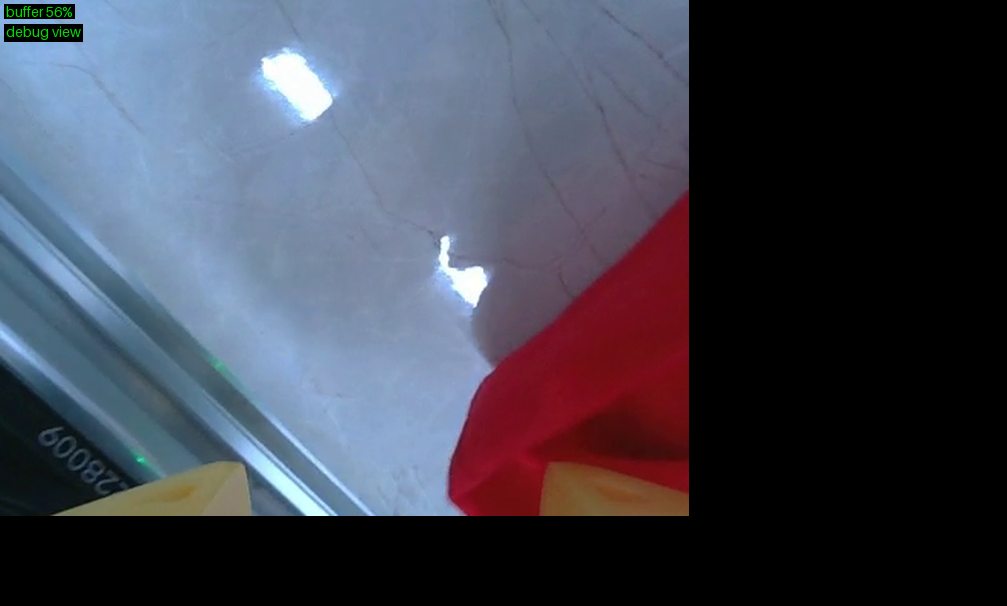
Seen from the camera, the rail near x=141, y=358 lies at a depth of 15.4 centimetres.
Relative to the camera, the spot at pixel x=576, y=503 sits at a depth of 7.5 centimetres.
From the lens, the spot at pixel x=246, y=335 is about 12.1 centimetres away.
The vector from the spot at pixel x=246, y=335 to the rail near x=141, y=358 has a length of 4.7 centimetres.
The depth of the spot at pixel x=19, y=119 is 11.3 centimetres.
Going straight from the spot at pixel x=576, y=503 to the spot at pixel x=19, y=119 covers 11.3 centimetres.
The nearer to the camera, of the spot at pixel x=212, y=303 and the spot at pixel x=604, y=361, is the spot at pixel x=604, y=361.
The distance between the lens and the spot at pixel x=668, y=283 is 7.6 centimetres.
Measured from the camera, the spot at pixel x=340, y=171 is 10.0 centimetres away.
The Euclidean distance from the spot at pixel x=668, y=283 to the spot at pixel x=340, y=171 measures 5.3 centimetres.
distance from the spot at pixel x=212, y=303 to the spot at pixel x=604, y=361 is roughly 7.4 centimetres
